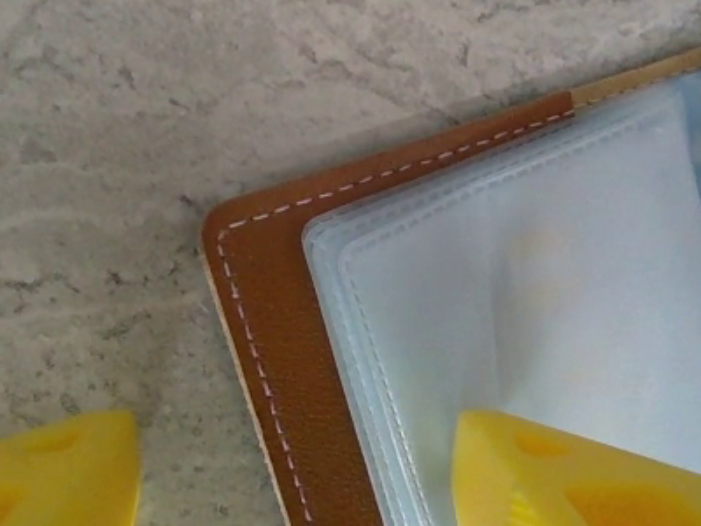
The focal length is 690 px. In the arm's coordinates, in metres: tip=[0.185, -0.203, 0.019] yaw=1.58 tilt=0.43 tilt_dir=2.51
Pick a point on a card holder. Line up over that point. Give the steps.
Card holder: at (274, 348)
Spot straight below the gripper: (290, 440)
Offset right in the image ≈ -0.002 m
Offset up in the image ≈ 0.014 m
Image right, in the arm's axes = (cos(yaw), sin(yaw)) = (cos(1.58), sin(1.58)) = (-0.009, 1.000)
Image up, in the arm's axes = (-sin(yaw), cos(yaw)) = (-1.000, -0.009)
Move = offset right · image right + offset up · image up = -0.002 · (-0.009, 1.000) + 0.014 · (-1.000, -0.009) = (-0.014, -0.002) m
New position = tip + move = (0.185, -0.203) + (-0.014, -0.002) = (0.171, -0.205) m
Length of the move = √((-0.014)² + (-0.002)²) = 0.014 m
Lined up already (within 0.02 m)? 0.014 < 0.02, so yes
